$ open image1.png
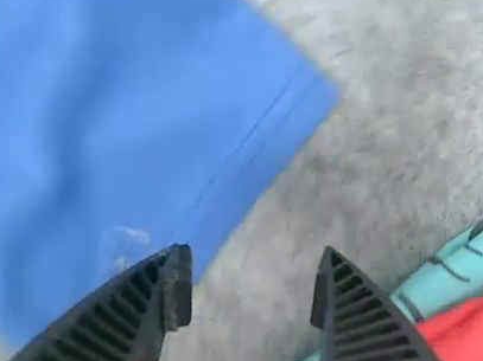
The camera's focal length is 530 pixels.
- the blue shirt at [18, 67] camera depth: 186mm
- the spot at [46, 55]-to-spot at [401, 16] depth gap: 37mm
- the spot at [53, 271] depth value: 200mm
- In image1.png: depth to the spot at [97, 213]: 201mm
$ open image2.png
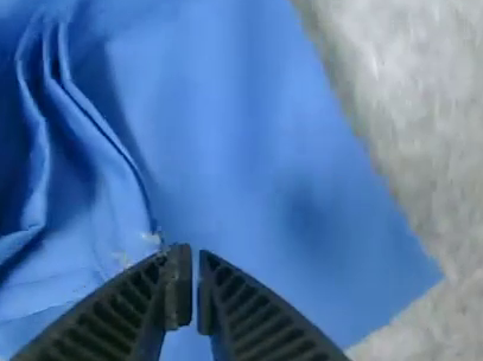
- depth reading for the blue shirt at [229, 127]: 193mm
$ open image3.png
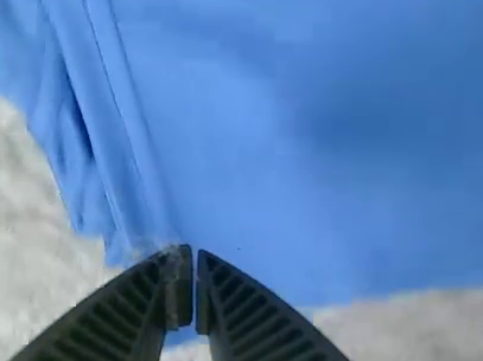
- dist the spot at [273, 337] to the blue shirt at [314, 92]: 103mm
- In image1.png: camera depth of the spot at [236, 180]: 215mm
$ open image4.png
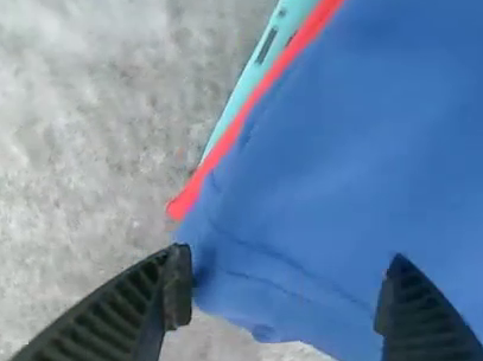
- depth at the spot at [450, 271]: 148mm
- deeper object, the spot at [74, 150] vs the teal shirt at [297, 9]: the spot at [74, 150]
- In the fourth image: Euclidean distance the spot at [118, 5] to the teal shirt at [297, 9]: 56mm
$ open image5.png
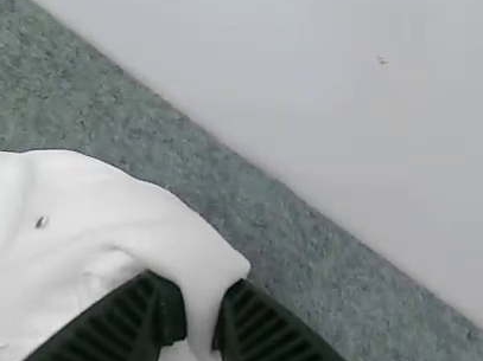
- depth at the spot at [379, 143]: 368mm
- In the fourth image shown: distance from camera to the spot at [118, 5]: 162mm
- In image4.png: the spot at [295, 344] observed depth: 230mm
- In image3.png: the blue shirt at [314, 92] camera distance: 183mm
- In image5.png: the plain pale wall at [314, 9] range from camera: 307mm
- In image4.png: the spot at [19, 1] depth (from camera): 163mm
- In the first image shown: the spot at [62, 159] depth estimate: 195mm
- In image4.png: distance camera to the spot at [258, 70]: 153mm
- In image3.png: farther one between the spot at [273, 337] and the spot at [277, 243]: the spot at [277, 243]
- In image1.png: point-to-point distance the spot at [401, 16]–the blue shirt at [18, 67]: 153mm
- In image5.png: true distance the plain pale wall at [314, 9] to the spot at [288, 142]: 108mm
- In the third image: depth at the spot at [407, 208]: 200mm
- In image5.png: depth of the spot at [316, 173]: 400mm
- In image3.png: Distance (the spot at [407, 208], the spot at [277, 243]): 50mm
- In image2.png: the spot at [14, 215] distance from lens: 180mm
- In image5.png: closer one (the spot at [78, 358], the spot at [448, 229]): the spot at [78, 358]
